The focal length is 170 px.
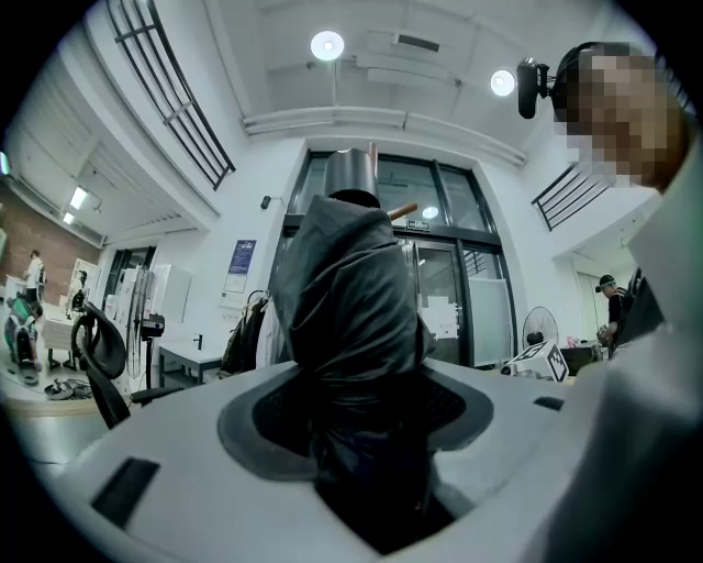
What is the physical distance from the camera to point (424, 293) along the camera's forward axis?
6.461ft

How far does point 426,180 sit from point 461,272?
1900 mm

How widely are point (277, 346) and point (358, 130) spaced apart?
3.654 meters

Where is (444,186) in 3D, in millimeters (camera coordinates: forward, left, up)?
(2472, -1585, 1629)

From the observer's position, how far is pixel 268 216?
1917 millimetres

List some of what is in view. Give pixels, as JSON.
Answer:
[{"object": "umbrella", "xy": [353, 287]}]

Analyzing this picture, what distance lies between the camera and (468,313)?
1.844m

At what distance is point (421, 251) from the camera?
6.976 feet

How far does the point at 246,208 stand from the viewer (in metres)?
1.954

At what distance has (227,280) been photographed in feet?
5.393

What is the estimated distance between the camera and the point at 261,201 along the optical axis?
1.933m

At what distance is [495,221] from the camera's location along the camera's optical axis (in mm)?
2262

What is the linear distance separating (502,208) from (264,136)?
4617mm

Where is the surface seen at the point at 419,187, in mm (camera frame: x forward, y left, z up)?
(2651, -1174, 1655)

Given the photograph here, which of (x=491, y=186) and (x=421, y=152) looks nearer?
(x=491, y=186)

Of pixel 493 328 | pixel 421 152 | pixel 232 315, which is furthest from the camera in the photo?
pixel 421 152

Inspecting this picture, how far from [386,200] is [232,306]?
259.3 cm

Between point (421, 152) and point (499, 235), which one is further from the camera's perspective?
point (421, 152)
